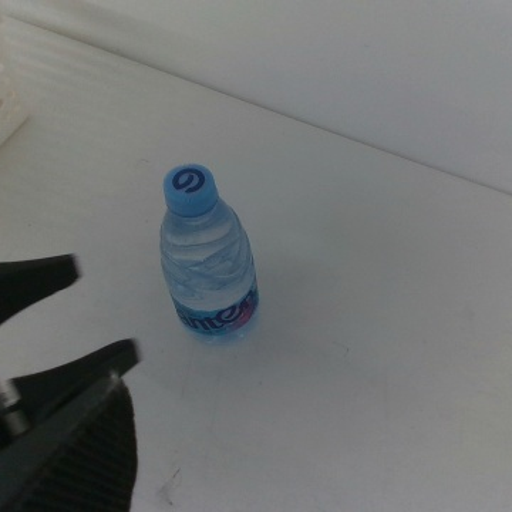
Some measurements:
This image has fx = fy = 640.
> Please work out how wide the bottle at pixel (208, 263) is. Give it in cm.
6.1 centimetres.
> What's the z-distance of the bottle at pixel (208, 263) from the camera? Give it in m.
0.432 metres.
